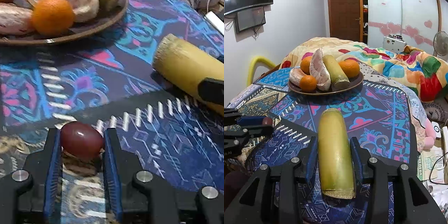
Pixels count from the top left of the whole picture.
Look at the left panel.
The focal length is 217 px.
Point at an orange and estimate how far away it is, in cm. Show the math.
Location: (53, 13)
Edge pixels: (36, 32), (67, 1)
Apparent span = √((67 - 36)² + (32 - 1)²) = 44 px
Physical span ≈ 3.8 cm
Distance = focal length · physical span / apparent span = 217 · 3.8 / 44 = 18.7 cm
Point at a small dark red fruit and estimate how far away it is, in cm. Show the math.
Location: (82, 140)
Edge pixels: (61, 129), (100, 151)
Apparent span = √((100 - 61)² + (151 - 129)²) = 45 px
Physical span ≈ 2.4 cm
Distance = focal length · physical span / apparent span = 217 · 2.4 / 45 = 11.6 cm
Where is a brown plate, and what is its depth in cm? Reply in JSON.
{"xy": [111, 19], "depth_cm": 20.3}
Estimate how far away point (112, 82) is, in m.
0.174
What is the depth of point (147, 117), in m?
0.151
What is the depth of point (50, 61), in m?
0.187
